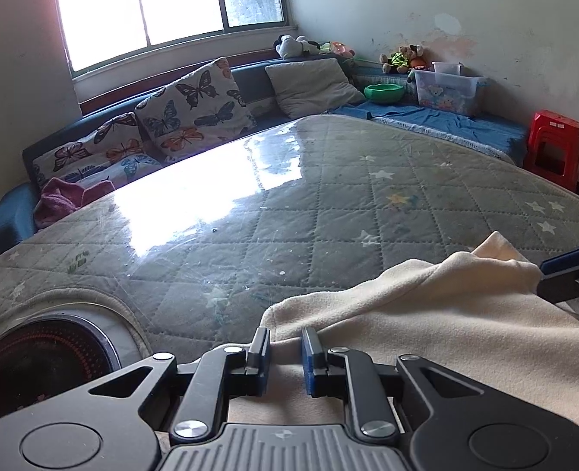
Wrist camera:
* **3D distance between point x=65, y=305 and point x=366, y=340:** 269 millimetres
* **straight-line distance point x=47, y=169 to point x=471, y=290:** 1793 millimetres
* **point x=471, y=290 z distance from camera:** 167 millimetres
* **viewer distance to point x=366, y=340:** 156 millimetres
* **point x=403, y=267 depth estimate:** 187 millimetres
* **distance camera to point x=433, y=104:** 1773 millimetres
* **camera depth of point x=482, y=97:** 1602 millimetres
